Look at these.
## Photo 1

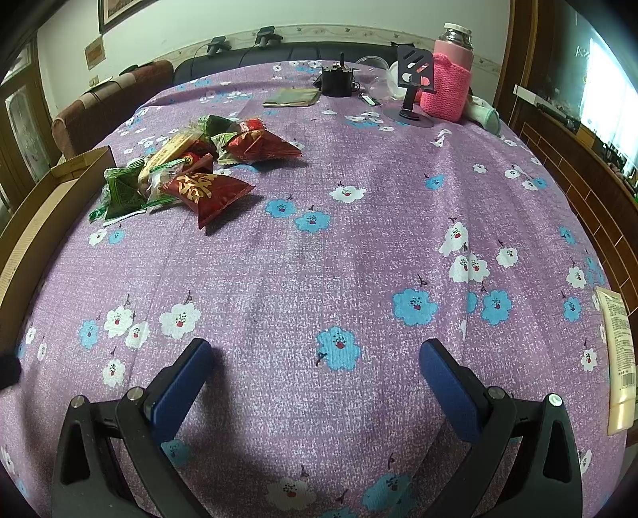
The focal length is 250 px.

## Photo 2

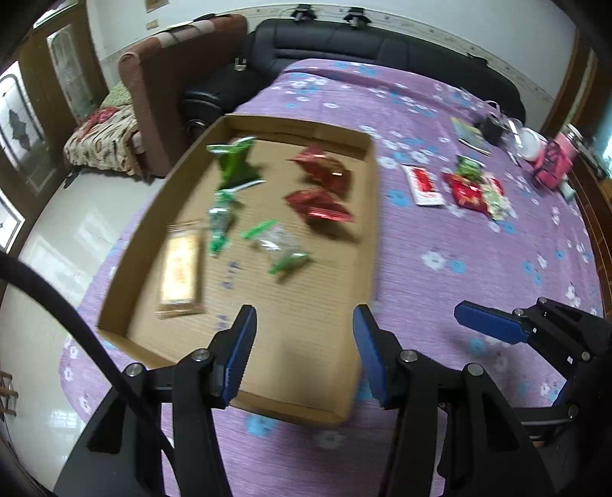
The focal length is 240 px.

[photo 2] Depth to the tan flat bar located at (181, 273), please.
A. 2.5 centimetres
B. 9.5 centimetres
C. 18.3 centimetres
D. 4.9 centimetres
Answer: C
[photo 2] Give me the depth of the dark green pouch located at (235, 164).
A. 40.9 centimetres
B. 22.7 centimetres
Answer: B
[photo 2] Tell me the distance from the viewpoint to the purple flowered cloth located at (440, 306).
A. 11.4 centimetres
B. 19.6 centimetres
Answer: B
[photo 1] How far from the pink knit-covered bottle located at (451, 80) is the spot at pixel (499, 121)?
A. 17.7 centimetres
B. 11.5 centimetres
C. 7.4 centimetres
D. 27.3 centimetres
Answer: B
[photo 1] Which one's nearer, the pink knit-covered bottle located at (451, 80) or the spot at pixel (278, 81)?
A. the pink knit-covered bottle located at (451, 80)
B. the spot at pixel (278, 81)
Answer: A
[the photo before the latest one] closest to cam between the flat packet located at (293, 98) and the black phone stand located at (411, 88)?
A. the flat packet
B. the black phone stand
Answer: B
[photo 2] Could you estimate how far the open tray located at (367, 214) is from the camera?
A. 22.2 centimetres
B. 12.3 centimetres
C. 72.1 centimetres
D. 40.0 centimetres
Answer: A
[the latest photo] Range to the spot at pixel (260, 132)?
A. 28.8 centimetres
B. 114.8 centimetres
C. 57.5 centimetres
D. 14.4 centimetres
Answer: A
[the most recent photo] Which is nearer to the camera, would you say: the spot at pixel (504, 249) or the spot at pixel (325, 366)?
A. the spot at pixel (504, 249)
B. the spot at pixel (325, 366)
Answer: B
